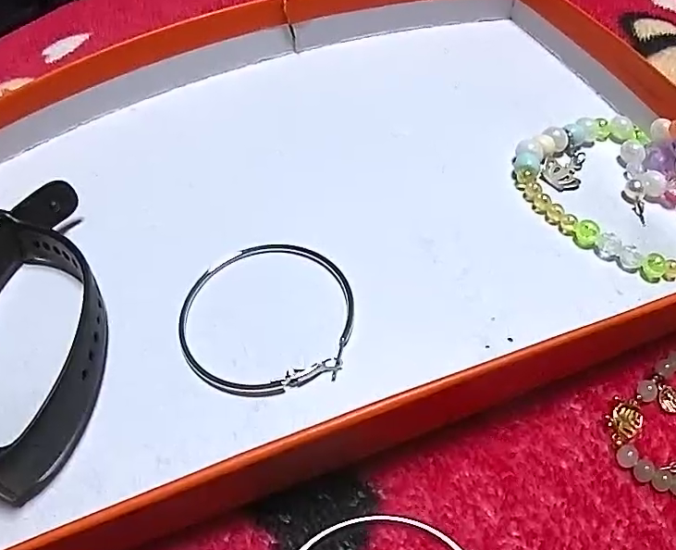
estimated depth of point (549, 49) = 25 cm
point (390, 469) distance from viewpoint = 13 cm
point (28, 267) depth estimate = 18 cm
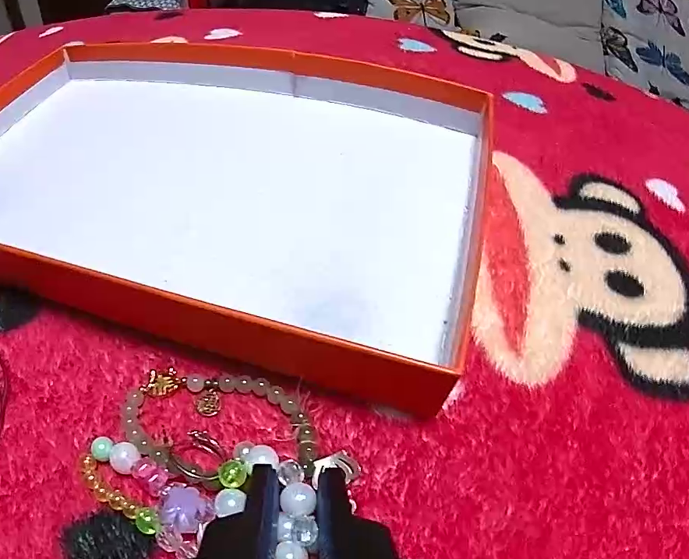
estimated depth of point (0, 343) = 15 cm
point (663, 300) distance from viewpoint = 19 cm
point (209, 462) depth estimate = 13 cm
